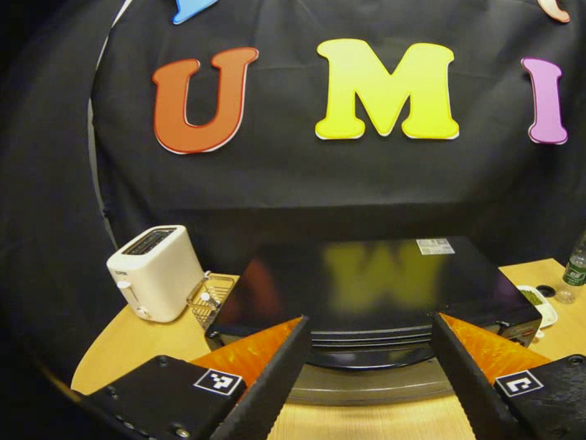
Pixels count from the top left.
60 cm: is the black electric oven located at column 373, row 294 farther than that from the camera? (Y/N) N
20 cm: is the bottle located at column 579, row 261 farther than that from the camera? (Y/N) Y
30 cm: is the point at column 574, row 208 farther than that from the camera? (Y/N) Y
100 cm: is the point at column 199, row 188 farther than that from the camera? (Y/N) N
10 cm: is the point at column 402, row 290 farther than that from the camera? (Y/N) Y
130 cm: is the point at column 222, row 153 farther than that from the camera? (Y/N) N
